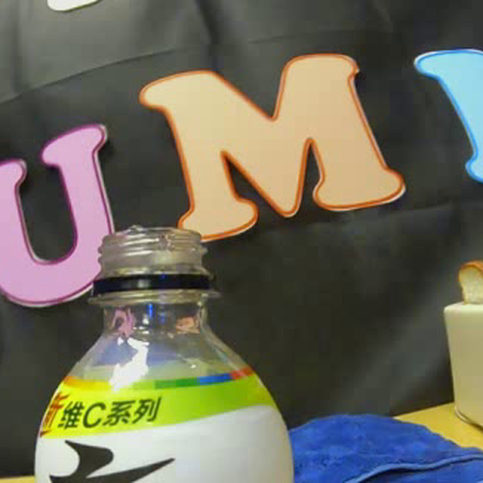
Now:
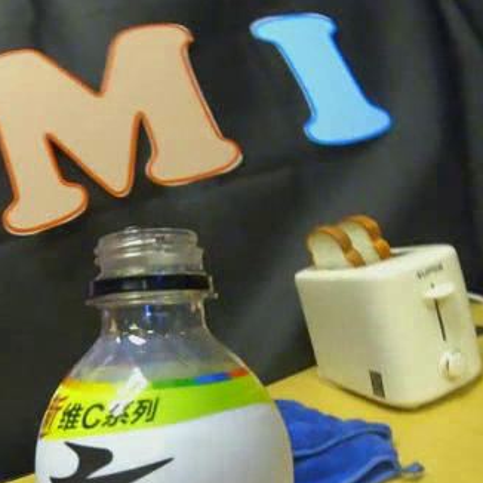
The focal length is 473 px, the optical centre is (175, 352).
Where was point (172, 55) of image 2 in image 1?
[340, 85]
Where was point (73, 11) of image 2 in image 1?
[245, 36]
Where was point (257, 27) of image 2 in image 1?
[420, 61]
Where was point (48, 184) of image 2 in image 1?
[222, 198]
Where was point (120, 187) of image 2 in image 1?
[288, 207]
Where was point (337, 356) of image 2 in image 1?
[472, 391]
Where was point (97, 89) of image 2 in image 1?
[270, 113]
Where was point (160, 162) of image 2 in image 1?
[327, 187]
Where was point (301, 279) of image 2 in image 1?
[449, 312]
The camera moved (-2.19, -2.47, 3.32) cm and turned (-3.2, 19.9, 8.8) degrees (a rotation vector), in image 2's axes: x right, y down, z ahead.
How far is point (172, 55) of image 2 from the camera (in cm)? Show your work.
Same point in image 1: (340, 85)
Lens distortion: too large to triangulate
Depth by eye ≈ 55.7 cm
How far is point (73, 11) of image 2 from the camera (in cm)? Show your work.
Same point in image 1: (245, 36)
Lens distortion: too large to triangulate
Depth by eye ≈ 52.2 cm
